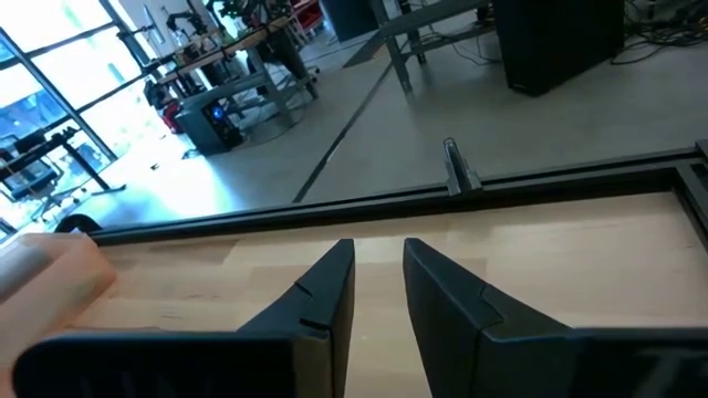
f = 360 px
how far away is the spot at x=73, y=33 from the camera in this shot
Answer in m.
About 4.253 m.
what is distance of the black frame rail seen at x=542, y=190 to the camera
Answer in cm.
The depth is 26.5 cm.
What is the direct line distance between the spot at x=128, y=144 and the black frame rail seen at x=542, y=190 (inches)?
Straight line: 217.1 in.
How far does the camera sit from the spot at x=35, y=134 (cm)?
It's 370.8 cm away.
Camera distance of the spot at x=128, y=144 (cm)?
I'd estimate 475.6 cm.
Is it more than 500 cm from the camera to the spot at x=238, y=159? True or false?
false
